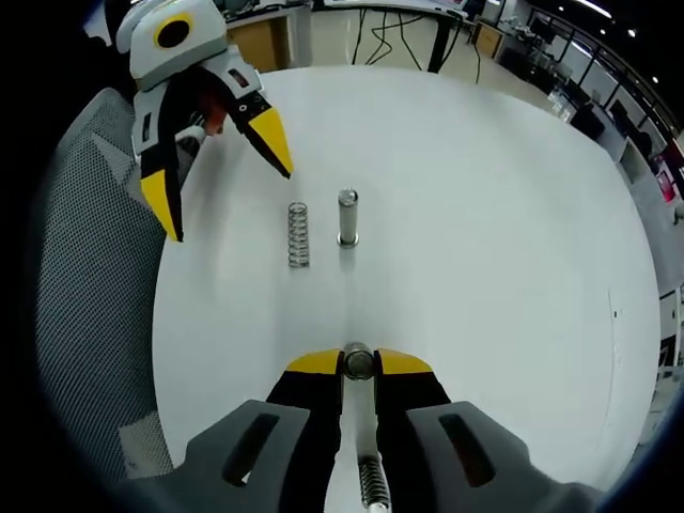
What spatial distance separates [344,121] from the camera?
0.774ft

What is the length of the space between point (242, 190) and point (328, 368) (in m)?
0.180

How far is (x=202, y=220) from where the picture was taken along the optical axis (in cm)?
18.2

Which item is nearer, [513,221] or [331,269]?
[331,269]

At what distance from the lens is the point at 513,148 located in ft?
0.787

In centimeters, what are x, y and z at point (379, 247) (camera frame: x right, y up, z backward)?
(2.3, 0.4, -17.5)

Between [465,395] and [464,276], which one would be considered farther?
[464,276]

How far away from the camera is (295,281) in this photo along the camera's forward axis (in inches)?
6.43

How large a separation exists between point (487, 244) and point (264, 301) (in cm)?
19.5

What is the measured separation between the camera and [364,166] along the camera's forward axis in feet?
0.680

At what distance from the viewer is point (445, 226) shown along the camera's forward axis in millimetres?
184

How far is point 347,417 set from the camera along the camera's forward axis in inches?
4.97

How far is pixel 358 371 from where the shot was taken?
0.341ft

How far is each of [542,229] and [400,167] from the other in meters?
0.182

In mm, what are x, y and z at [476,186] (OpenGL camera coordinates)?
(132, 70, -204)

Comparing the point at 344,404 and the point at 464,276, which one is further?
the point at 464,276

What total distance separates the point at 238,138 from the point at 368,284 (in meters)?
0.229
